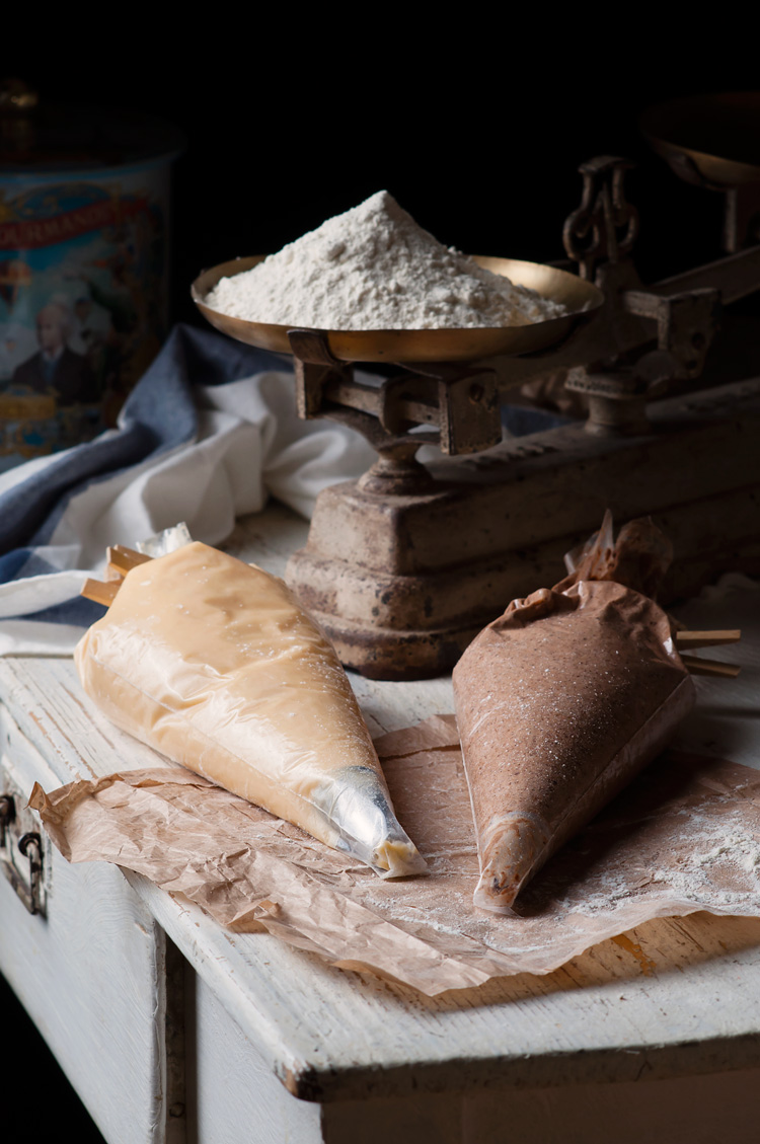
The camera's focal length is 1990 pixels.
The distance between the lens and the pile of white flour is 1.174 metres.
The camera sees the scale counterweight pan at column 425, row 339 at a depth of 1.137 metres.
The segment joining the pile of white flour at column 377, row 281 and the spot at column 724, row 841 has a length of 0.386 metres.
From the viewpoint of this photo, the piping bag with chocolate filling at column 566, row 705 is 1.061 metres away.
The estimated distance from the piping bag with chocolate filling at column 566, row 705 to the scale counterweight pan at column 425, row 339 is 0.229 metres.
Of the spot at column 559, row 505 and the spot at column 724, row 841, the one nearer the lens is the spot at column 724, row 841.
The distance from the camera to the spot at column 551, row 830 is 1.011 metres.
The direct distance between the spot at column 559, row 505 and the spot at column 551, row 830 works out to 0.345 metres.
